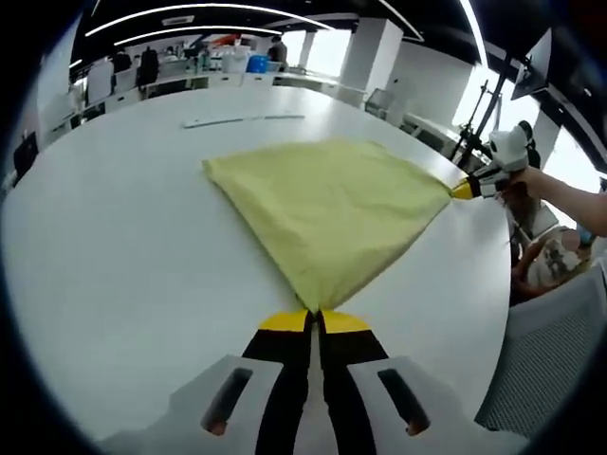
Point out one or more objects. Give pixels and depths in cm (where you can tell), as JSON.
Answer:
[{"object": "white table", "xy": [122, 246]}, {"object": "yellow garment", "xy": [327, 214], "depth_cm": 18.9}]

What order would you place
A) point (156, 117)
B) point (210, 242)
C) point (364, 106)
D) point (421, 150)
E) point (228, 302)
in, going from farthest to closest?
point (364, 106) → point (421, 150) → point (156, 117) → point (210, 242) → point (228, 302)

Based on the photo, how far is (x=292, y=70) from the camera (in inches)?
132.79

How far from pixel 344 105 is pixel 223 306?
0.89 meters

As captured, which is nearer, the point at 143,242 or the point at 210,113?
the point at 143,242

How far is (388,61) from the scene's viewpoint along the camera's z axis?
3.09 m

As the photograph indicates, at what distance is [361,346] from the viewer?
74mm

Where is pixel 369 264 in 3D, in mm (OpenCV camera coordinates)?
(47, 32, 158)

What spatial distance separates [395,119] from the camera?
281.8 cm

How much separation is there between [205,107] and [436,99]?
15.924 ft

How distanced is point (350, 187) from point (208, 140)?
0.23 meters

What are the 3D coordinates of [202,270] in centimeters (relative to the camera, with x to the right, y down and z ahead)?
(-7.8, 3.2, 12.6)

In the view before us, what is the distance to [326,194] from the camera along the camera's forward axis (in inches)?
8.36

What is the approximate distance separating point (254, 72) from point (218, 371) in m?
2.74

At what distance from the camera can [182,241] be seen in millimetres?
138

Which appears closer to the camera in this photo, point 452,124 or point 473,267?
point 473,267

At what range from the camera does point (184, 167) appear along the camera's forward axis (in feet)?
0.68

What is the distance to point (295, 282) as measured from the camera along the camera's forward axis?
133 millimetres
